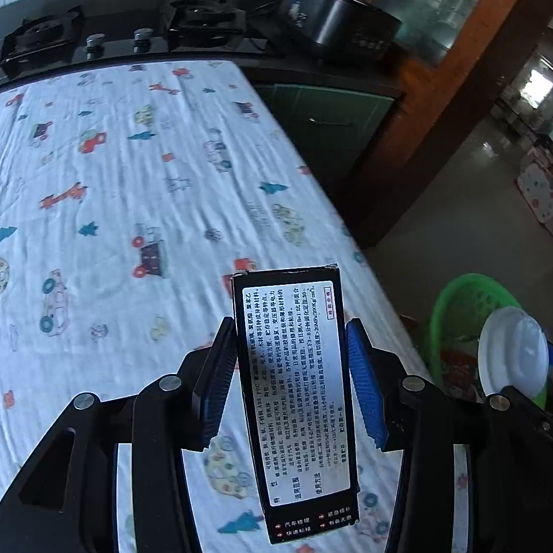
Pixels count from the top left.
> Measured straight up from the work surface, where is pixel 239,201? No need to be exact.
0 mm
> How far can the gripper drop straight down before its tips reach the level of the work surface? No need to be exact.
90 mm
